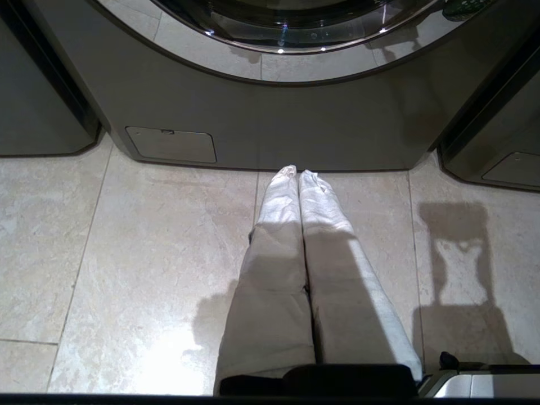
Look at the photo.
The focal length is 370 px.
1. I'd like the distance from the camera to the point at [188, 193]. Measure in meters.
0.794 meters
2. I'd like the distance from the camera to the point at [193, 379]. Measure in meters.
0.654 meters
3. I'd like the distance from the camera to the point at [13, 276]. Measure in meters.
0.713 meters
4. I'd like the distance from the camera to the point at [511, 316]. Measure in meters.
0.713 meters
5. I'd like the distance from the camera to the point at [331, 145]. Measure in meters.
0.705 meters
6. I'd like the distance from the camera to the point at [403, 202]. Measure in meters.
0.800 meters
